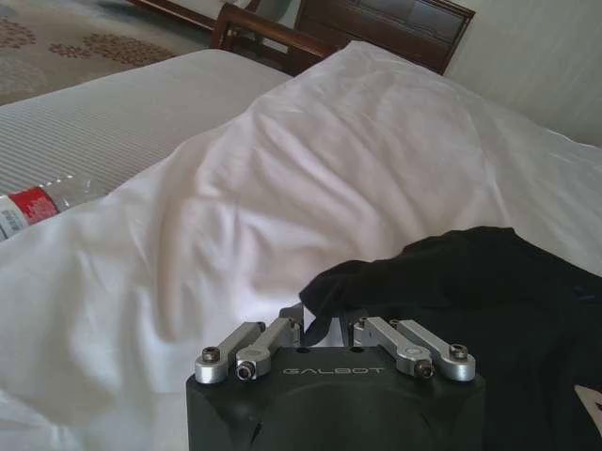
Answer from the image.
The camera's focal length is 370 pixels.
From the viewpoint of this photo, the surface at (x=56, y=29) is 88.8 inches away.
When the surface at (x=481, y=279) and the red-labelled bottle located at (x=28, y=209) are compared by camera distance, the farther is the red-labelled bottle located at (x=28, y=209).
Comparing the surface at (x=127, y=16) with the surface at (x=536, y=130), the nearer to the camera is the surface at (x=536, y=130).
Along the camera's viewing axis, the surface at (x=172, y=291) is 9.8 inches out.
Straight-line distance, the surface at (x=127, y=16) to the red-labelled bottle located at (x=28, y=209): 126.9 inches.
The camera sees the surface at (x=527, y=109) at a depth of 121.1 inches.
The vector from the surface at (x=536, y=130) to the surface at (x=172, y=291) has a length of 50.5 inches.
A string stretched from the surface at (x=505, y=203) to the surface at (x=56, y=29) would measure 108.6 inches.
